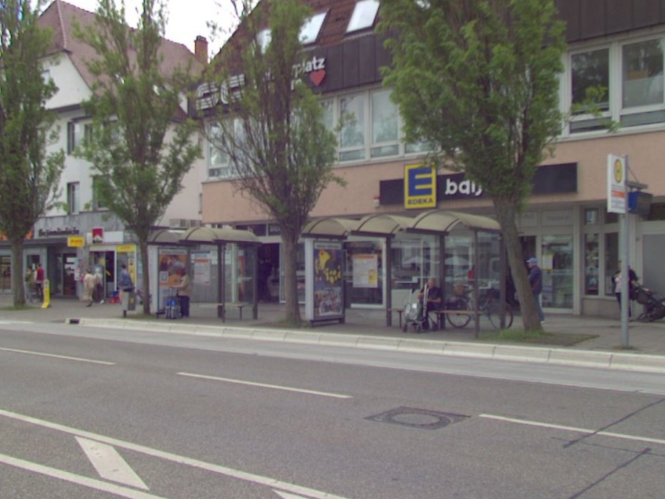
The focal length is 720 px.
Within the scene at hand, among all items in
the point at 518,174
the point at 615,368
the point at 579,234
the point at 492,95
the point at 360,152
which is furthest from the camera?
the point at 360,152

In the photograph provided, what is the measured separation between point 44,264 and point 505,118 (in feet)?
91.4

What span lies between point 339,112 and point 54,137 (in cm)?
1826

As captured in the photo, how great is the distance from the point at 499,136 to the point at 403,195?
8.09m

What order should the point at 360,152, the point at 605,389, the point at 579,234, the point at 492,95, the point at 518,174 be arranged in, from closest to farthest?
the point at 605,389
the point at 492,95
the point at 518,174
the point at 579,234
the point at 360,152

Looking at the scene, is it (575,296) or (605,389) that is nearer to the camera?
(605,389)

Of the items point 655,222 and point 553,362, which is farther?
point 655,222

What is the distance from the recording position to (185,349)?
13.9 meters

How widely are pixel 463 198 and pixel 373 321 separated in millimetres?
4323

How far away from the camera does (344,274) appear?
63.5ft

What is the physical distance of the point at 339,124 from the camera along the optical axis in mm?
24389

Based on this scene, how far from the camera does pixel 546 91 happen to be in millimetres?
14722

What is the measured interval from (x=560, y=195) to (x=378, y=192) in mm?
5674

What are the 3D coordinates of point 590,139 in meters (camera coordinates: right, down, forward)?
(6.55, -2.75, 19.43)

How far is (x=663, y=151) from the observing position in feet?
60.6

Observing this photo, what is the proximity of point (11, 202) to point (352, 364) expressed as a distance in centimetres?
2067

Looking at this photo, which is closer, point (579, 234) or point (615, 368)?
point (615, 368)

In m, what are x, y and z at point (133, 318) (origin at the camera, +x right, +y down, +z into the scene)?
(-6.33, 2.12, 22.45)

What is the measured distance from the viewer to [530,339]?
1529 centimetres

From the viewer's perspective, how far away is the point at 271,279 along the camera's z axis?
29.3 metres

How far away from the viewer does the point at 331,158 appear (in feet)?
64.1

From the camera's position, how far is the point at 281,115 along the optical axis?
18801 millimetres

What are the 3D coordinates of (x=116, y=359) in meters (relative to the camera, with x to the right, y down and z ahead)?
(-3.54, 1.75, 11.53)
